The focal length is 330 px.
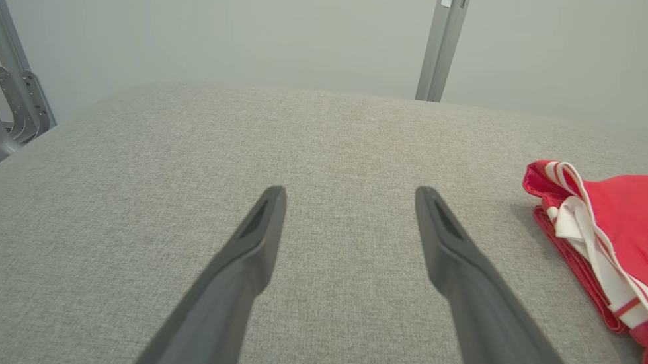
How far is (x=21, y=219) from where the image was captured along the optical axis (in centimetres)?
24.3

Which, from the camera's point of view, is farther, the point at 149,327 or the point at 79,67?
the point at 79,67

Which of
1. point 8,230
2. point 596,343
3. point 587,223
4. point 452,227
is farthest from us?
point 8,230

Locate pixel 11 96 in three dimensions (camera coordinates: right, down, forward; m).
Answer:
(-0.791, -0.218, 0.812)

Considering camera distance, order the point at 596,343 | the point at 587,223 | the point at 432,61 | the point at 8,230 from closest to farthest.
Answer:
the point at 596,343, the point at 587,223, the point at 8,230, the point at 432,61

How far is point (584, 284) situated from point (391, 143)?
8.19 inches

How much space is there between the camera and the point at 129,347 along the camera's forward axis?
178 millimetres

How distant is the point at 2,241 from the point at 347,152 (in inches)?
10.99

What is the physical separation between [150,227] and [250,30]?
623mm

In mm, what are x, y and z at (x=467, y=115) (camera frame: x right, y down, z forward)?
(204, -95, 441)

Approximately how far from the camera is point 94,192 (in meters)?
0.268

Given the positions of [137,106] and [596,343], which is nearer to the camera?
[596,343]

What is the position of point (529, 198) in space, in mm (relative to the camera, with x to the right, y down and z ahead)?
(188, 15, 281)

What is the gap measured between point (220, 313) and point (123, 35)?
0.900 m

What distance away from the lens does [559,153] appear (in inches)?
13.79

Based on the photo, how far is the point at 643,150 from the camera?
38.8 cm

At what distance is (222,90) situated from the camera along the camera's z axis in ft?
1.512

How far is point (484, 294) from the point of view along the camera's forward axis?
68 mm

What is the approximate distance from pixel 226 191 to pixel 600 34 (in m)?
0.890

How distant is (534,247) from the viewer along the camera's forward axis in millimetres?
238

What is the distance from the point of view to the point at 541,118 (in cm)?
45.3

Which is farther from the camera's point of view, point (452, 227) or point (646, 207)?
point (646, 207)

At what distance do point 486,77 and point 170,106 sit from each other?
0.709 m
